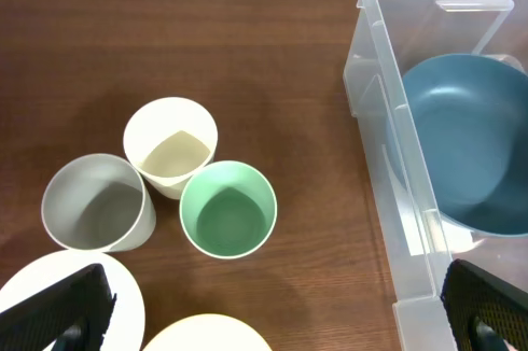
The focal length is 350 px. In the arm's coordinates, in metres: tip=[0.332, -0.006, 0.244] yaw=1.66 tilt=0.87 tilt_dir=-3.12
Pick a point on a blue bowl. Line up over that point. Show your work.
Blue bowl: pixel (501, 151)
Spot straight below the gripper: (256, 300)
Gap right in the image ≈ 0.274 m
Gap up in the image ≈ 0.159 m
Image right, in the arm's axes = (cos(yaw), sin(yaw)) = (cos(1.66), sin(1.66)) = (-0.089, 0.996)
Image up, in the arm's axes = (-sin(yaw), cos(yaw)) = (-0.996, -0.089)
Move = gap right × image right + gap up × image up = 0.274 × (-0.089, 0.996) + 0.159 × (-0.996, -0.089) = (-0.183, 0.259) m
Goal = tip + move = (0.332, -0.006) + (-0.183, 0.259) = (0.149, 0.253) m
Distance to move = √((-0.183)² + 0.259²) = 0.317 m
Already lined up (within 0.02 m)? 0.317 ≥ 0.02, so no
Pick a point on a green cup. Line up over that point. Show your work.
Green cup: pixel (228, 205)
Spot straight below the gripper: (256, 300)
Gap right in the image ≈ -0.030 m
Gap up in the image ≈ 0.090 m
Image right, in the arm's axes = (cos(yaw), sin(yaw)) = (cos(1.66), sin(1.66)) = (-0.089, 0.996)
Image up, in the arm's axes = (-sin(yaw), cos(yaw)) = (-0.996, -0.089)
Move = gap right × image right + gap up × image up = -0.030 × (-0.089, 0.996) + 0.090 × (-0.996, -0.089) = (-0.087, -0.038) m
Goal = tip + move = (0.332, -0.006) + (-0.087, -0.038) = (0.245, -0.044) m
Distance to move = √((-0.087)² + (-0.038)²) = 0.095 m
Already lined up (within 0.02 m)? 0.095 ≥ 0.02, so no
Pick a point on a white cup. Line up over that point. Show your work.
White cup: pixel (170, 130)
Spot straight below the gripper: (256, 300)
Gap right in the image ≈ -0.089 m
Gap up in the image ≈ 0.153 m
Image right, in the arm's axes = (cos(yaw), sin(yaw)) = (cos(1.66), sin(1.66)) = (-0.089, 0.996)
Image up, in the arm's axes = (-sin(yaw), cos(yaw)) = (-0.996, -0.089)
Move = gap right × image right + gap up × image up = -0.089 × (-0.089, 0.996) + 0.153 × (-0.996, -0.089) = (-0.144, -0.102) m
Goal = tip + move = (0.332, -0.006) + (-0.144, -0.102) = (0.188, -0.108) m
Distance to move = √((-0.144)² + (-0.102)²) = 0.176 m
Already lined up (within 0.02 m)? 0.176 ≥ 0.02, so no
